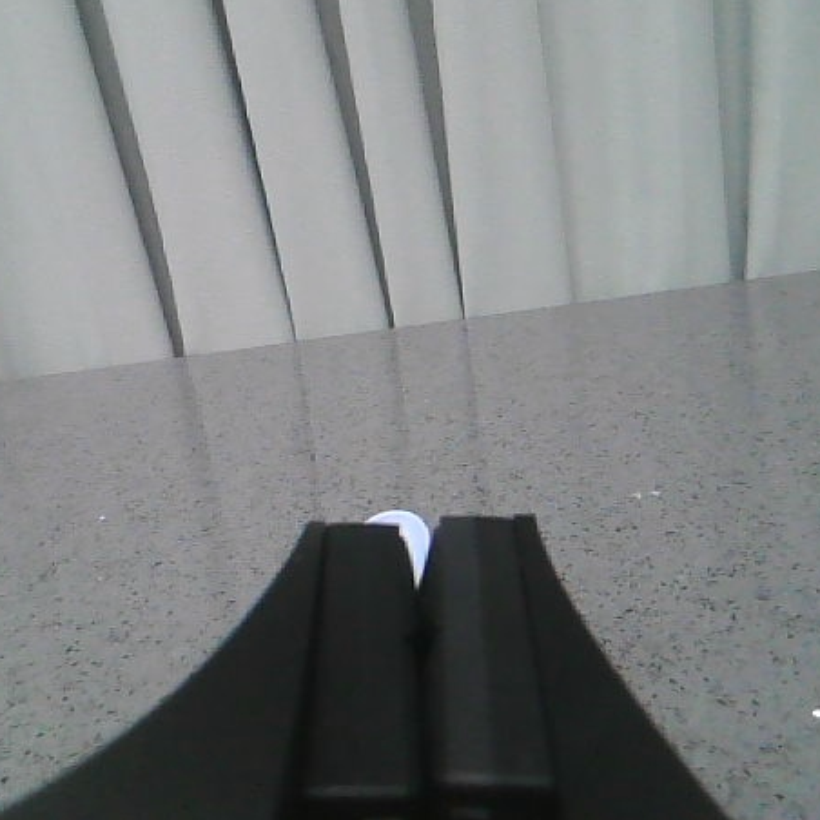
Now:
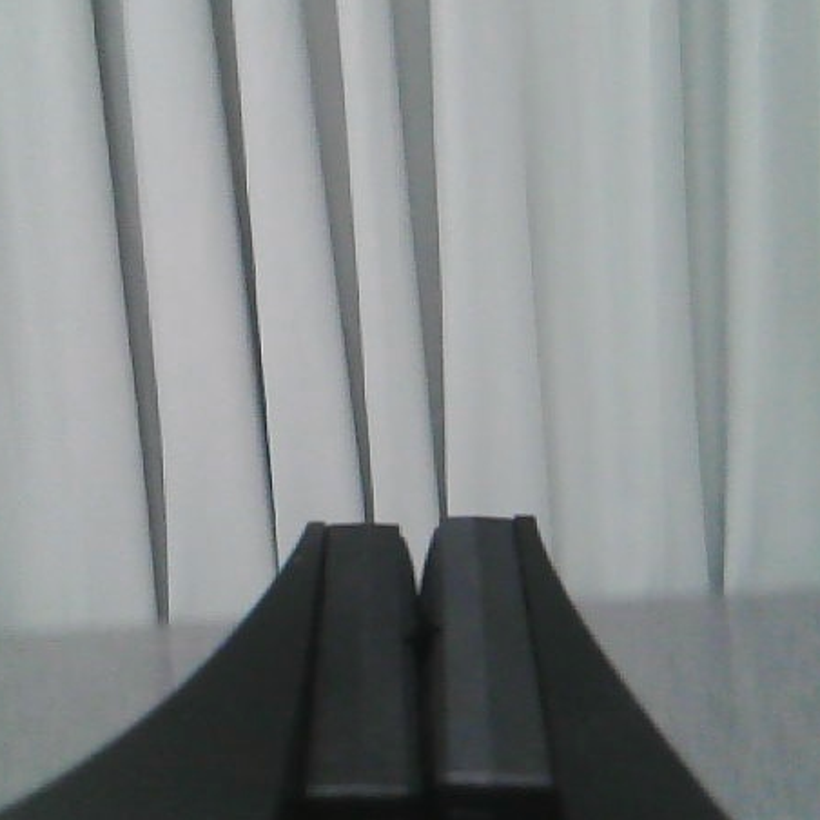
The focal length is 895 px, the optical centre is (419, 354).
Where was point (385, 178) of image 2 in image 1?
out of view
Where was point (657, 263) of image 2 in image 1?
out of view
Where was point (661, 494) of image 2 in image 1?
[679, 181]
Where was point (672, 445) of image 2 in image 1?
[690, 126]
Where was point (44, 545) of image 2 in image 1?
[48, 292]
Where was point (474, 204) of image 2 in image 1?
out of view
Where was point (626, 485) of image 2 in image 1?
[642, 176]
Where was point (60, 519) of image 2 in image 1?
[59, 265]
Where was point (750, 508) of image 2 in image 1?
[774, 187]
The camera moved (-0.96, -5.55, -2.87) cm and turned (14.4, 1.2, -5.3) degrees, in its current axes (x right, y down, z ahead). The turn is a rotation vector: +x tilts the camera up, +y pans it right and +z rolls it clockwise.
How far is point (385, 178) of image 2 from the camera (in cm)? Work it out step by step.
Match in image 1: out of view, so can't triangulate
Estimated depth ≈ 74.1 cm
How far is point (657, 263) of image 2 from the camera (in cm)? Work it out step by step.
Match in image 1: out of view, so can't triangulate
Estimated depth ≈ 76.1 cm
